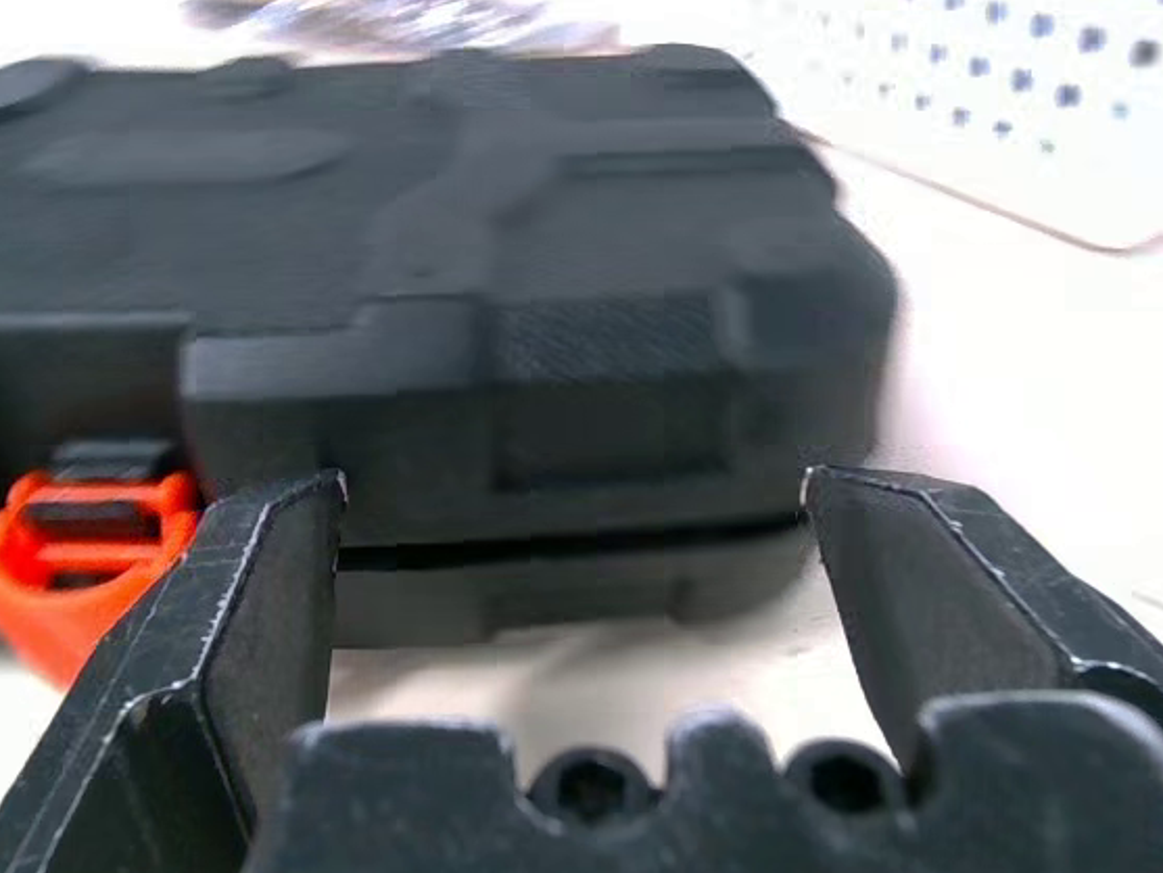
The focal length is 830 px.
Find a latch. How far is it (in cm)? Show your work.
Location: (74, 550)
Edges: (0, 633), (134, 478)
Size in the image = √((134 − 0)² + (633 − 478)²) = 205 px
Actual size ≈ 2.8 cm
Depth = focal length × actual size / size in the image = 830 × 2.8 / 205 = 11.3 cm
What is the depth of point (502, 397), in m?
0.105
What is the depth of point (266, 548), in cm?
7.3
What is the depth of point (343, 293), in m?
0.109
